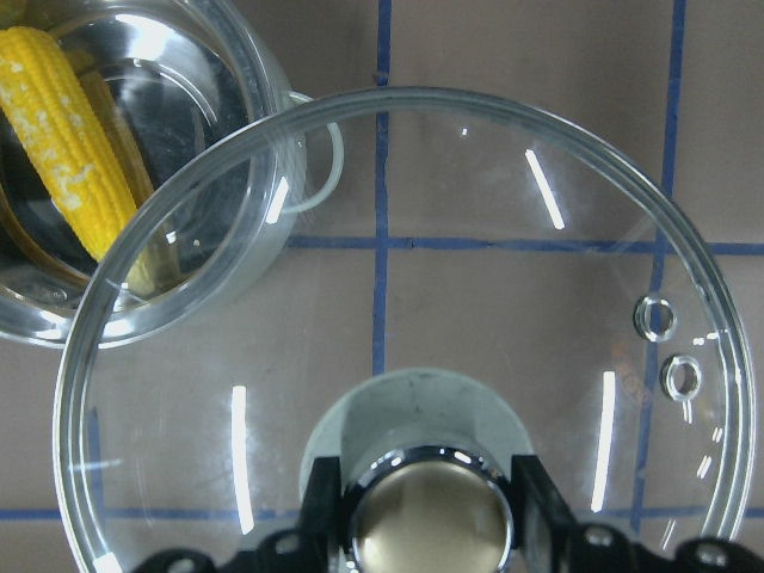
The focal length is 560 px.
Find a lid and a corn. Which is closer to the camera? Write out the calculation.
Lid: pixel (492, 265), depth ≈ 46.1 cm
Corn: pixel (49, 112), depth ≈ 34.0 cm
Comparison: 34.0 < 46.1
Closer to the camera: corn
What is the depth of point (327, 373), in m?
0.466
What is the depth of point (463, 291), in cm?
46.3
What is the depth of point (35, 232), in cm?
39.1
